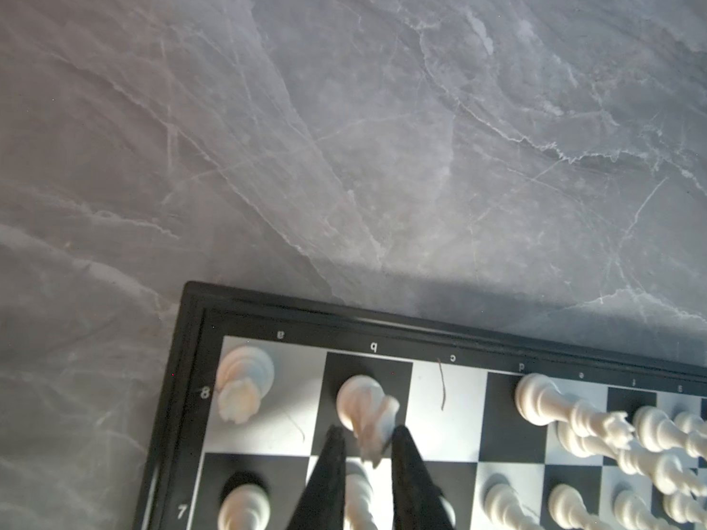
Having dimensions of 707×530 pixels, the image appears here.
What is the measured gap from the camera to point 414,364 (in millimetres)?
129

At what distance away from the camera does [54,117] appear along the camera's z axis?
12.2 cm

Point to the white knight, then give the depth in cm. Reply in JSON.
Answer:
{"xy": [366, 408], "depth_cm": 10.4}

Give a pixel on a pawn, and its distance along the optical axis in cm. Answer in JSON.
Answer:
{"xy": [358, 502], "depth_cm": 11.1}

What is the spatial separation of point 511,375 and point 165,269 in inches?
5.90

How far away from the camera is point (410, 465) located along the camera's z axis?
7.6 cm

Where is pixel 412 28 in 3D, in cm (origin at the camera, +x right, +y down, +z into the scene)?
(3.0, -11.1, 15.9)

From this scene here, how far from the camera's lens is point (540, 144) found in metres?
0.18

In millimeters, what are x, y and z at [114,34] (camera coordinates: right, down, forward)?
(-91, -83, 128)

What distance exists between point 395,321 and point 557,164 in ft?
0.45

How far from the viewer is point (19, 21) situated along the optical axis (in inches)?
4.76

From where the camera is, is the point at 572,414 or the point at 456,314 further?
the point at 456,314

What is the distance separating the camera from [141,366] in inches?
4.91

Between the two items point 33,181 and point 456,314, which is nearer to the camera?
point 33,181

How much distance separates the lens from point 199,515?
10.8 cm

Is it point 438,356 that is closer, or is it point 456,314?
point 438,356

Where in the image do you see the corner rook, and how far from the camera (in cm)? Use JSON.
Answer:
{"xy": [243, 383], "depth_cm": 8.8}

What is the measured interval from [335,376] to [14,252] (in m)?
0.12

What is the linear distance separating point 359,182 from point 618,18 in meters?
0.21

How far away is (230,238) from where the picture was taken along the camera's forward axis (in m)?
0.13
